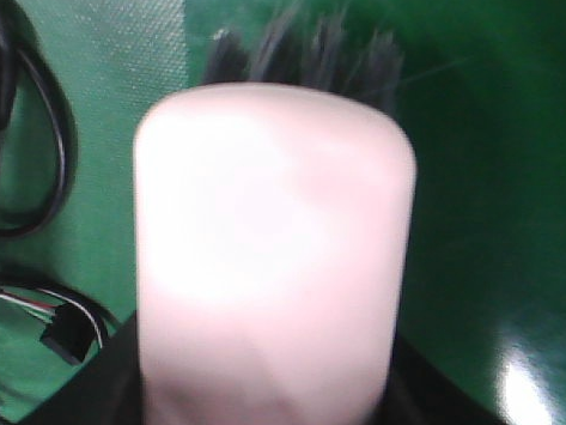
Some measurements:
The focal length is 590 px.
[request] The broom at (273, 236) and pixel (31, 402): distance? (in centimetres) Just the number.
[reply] 16.5
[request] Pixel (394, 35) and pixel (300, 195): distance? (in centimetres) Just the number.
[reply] 6.7
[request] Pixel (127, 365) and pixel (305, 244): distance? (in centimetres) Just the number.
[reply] 3.4
